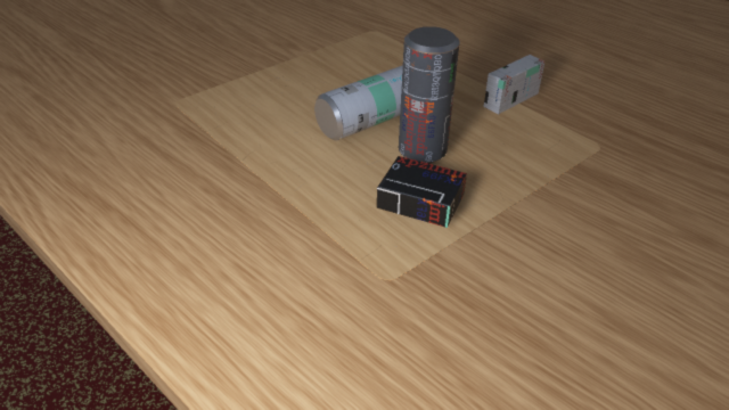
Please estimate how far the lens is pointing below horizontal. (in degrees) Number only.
40
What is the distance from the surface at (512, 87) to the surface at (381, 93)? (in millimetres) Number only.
161
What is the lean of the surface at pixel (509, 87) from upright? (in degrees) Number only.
0
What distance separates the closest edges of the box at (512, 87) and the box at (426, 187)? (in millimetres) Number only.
162
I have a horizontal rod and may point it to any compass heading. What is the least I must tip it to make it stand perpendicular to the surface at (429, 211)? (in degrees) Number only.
0
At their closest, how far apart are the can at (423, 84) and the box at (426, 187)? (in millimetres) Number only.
27
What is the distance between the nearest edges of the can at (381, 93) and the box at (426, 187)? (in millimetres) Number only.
73
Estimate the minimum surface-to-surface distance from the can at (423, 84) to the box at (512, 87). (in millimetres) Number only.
95
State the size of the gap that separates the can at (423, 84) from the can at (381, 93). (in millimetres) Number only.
28
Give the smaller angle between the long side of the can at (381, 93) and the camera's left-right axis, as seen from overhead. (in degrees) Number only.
37
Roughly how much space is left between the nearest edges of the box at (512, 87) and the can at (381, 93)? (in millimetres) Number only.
65
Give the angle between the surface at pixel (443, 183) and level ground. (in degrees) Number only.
0
